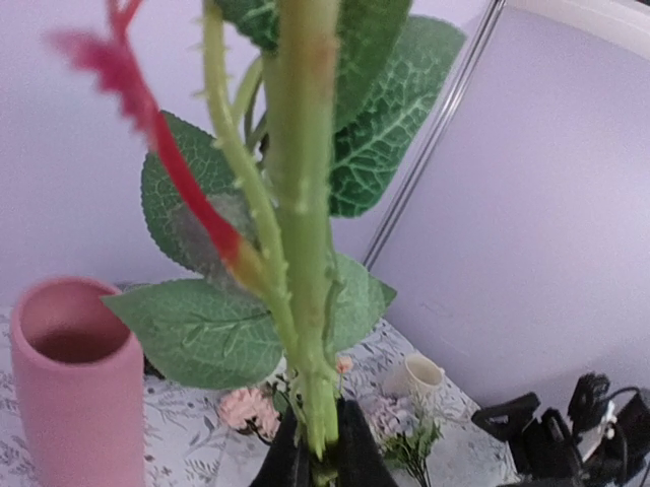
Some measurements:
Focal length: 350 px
The photo places point (545, 121) at a depth of 66.7 centimetres.
From the lens, point (562, 321) is about 64.2 centimetres away.
Point (440, 310) sits 86.2 centimetres from the camera.
The distance from the camera to point (364, 60) comes out to 5.2 centimetres.
Looking at point (397, 432) and point (383, 129), what sits nearer the lens is point (383, 129).
The distance between the lens and point (114, 217) is 46.4 centimetres.
